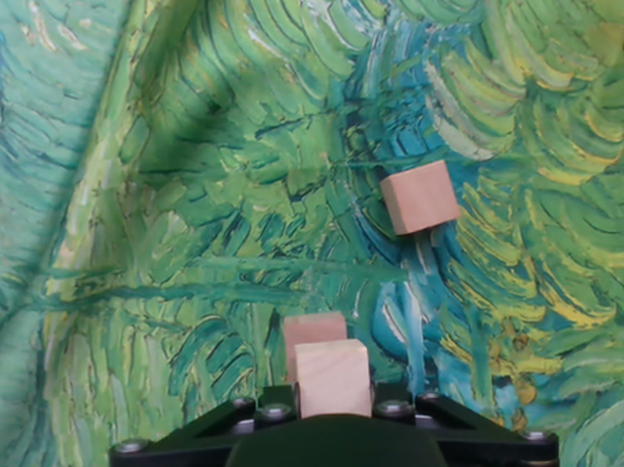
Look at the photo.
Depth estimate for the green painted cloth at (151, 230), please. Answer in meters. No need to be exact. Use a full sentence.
The green painted cloth at (151, 230) sits 0.32 m from the camera.

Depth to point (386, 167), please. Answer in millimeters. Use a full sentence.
The distance between the lens and point (386, 167) is 330 mm.

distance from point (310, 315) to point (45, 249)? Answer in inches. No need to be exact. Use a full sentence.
The Euclidean distance from point (310, 315) to point (45, 249) measures 5 in.

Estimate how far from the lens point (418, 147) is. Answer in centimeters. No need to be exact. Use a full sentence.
The distance from the camera to point (418, 147) is 33 cm.

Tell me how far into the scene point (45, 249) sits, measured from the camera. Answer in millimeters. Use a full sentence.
The range from the camera to point (45, 249) is 319 mm.

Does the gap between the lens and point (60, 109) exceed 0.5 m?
nope

